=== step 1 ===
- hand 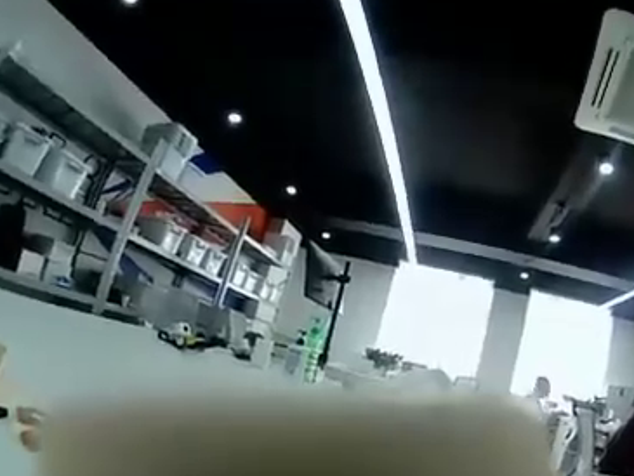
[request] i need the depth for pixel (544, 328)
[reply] Maybe 4.85 meters.
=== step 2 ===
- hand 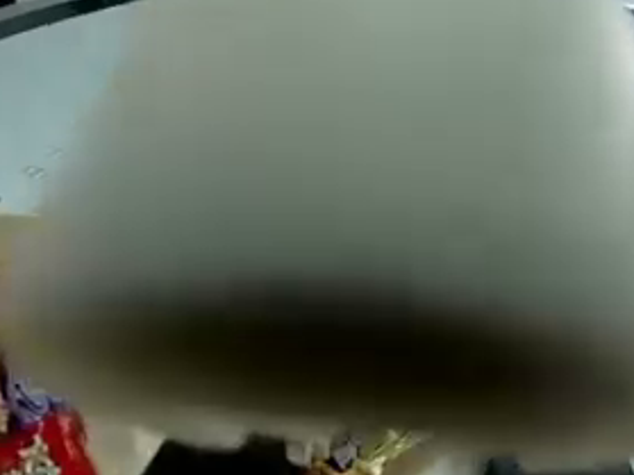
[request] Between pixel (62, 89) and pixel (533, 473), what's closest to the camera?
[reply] Pixel (533, 473), it seems.
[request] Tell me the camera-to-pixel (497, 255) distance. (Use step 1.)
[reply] It's roughly 4.98 meters from the lens.
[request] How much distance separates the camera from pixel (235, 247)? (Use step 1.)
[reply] 3.70 meters.
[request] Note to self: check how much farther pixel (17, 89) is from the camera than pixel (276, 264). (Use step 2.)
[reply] 0.37 meters farther.
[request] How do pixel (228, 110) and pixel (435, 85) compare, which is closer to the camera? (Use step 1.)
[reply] I'd say pixel (435, 85).
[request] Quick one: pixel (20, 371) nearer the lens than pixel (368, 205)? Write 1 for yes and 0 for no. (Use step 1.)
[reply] 1
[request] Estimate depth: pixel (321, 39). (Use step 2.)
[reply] About 0.04 meters.
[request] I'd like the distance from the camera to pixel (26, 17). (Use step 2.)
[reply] Roughly 1.91 meters.
